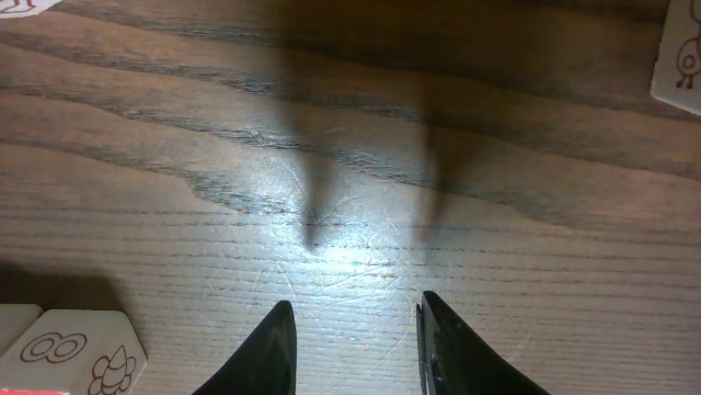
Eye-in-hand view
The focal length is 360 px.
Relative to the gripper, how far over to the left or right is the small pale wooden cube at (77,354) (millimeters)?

left by 90

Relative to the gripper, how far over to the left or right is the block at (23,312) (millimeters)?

left by 116

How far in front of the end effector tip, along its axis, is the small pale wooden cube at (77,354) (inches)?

0.5

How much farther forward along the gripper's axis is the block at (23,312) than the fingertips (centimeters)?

2.5

